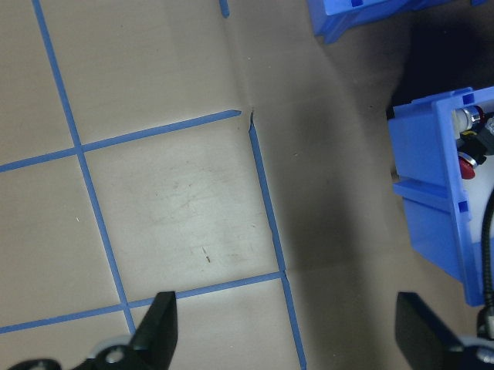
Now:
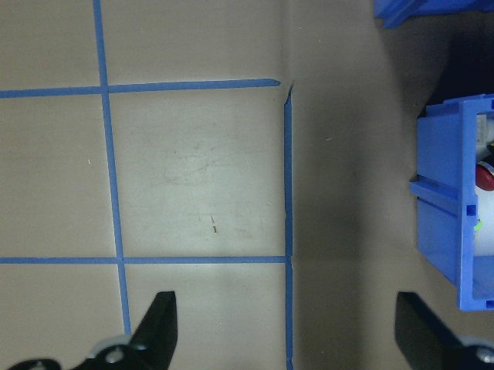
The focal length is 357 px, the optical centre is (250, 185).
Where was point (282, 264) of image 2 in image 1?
[278, 280]
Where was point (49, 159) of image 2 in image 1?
[40, 224]
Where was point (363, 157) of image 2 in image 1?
[332, 165]
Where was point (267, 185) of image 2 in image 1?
[248, 208]
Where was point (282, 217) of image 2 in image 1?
[269, 236]
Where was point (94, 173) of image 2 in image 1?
[84, 228]
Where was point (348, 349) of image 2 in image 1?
[357, 348]
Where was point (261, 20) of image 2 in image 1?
[211, 58]
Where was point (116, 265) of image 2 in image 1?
[122, 311]
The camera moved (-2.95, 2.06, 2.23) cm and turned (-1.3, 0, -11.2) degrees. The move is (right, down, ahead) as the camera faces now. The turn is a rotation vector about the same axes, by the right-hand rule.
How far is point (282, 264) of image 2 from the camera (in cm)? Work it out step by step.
In image 1: (278, 280)
Lens distortion: small
With the camera's turn undone = (278, 280) rotated by (1.3, 0, 11.2) degrees = (260, 275)
Disparity in x = 260 − 282 = -22 px
Pixels from centre = 260 − 250 = 10 px
Depth = (focal length × move right − pixels from centre × move ahead) / disparity = (357 × (-2.95) − 10 × 2.23) / (-22) = (-1053.15 − 22.3) / (-22) = -1075.45 / (-22) = 48.9 cm
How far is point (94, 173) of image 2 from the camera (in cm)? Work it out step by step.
In image 1: (84, 228)
Lens distortion: small
With the camera's turn undone = (84, 228) rotated by (1.3, 0, 11.2) degrees = (80, 187)
Disparity in x = 80 − 94 = -14 px
Pixels from centre = 80 − 250 = -170 px
Depth = (focal length × move right − pixels from centre × move ahead) / disparity = (357 × (-2.95) − (-170) × 2.23) / (-14) = (-1053.15 − (-379.1)) / (-14) = -674.05 / (-14) = 48.1 cm
